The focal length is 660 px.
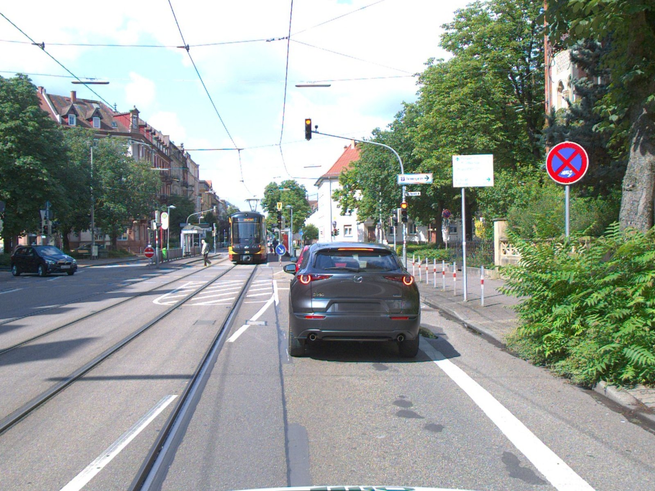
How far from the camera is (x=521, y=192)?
22851 millimetres

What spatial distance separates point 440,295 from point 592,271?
33.6ft

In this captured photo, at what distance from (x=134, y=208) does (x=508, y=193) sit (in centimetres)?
5370

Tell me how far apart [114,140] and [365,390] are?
72.5 m

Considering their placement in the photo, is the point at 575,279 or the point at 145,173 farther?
the point at 145,173

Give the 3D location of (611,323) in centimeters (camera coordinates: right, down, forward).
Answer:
(314, 82, 731)

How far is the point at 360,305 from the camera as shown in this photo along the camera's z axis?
854 cm

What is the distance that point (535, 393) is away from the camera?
696cm

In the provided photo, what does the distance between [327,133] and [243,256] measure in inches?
687

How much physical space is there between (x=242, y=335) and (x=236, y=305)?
5.34 meters

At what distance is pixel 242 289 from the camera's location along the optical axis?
70.4 ft

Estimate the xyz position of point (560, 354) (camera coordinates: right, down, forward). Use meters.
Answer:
(2.98, 1.33, 8.47)

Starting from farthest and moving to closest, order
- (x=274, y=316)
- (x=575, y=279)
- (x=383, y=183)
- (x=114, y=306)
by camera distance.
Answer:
(x=383, y=183), (x=114, y=306), (x=274, y=316), (x=575, y=279)

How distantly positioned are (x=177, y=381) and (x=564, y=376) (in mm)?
4579

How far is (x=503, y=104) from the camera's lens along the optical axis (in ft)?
117

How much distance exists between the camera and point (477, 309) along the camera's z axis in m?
14.8

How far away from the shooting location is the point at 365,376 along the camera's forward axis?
789cm

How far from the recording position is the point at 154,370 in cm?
795

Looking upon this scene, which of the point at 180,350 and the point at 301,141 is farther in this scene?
the point at 301,141

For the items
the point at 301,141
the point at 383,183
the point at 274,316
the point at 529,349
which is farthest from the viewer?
the point at 383,183

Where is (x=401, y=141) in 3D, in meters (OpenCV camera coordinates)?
(5.07, -6.77, 45.22)

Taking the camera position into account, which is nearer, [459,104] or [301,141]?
[301,141]

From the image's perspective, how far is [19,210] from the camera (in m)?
46.9
